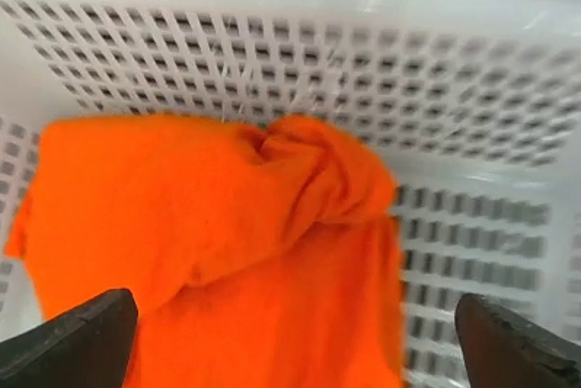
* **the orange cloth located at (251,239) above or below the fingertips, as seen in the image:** above
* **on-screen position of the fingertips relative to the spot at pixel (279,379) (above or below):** above
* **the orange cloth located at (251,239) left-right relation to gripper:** left
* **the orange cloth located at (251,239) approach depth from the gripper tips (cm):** 7.2
